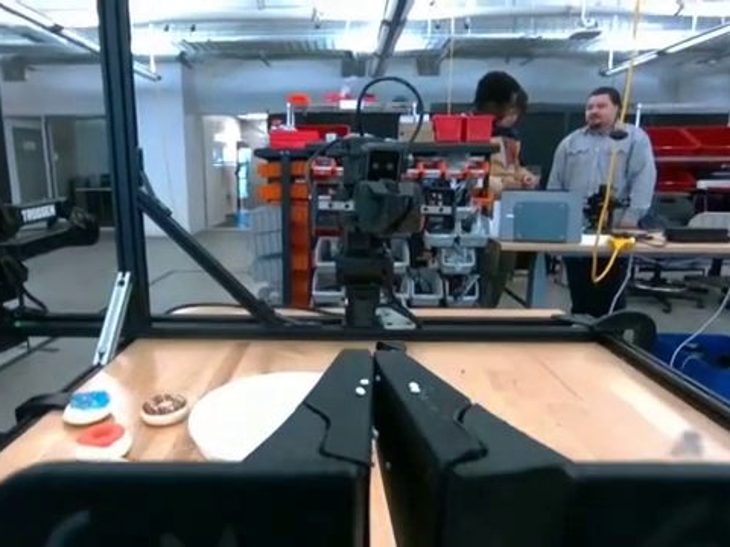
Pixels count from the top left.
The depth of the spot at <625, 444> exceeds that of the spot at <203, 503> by 0.46 m.
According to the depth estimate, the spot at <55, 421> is 0.49 m from the camera.
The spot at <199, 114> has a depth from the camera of 4.89 m.
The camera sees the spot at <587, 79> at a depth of 4.76 m.
